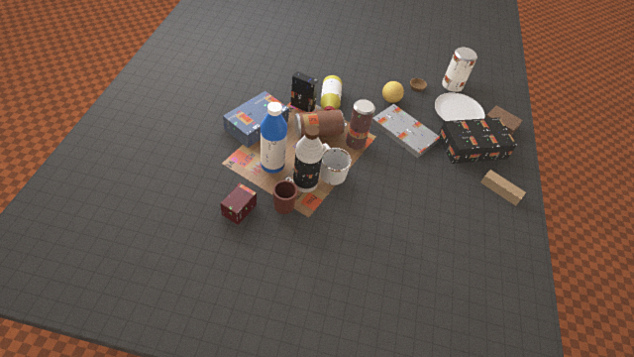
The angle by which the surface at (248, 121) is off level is 0 degrees.
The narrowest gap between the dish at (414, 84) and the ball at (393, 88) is 5.4 cm.
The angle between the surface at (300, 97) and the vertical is 0 degrees.
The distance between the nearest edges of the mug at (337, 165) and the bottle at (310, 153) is 0.9 cm.
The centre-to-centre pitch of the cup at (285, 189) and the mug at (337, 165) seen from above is 15.6 cm.
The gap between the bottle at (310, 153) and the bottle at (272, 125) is 3.7 cm.
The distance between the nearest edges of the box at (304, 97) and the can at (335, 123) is 4.0 cm.
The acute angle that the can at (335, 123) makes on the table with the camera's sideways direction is 13 degrees.
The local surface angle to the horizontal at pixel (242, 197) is 1 degree.
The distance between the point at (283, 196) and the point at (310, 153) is 14.0 cm.
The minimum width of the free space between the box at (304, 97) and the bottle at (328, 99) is 1.3 cm.
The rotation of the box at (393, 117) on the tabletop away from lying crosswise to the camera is 46 degrees.
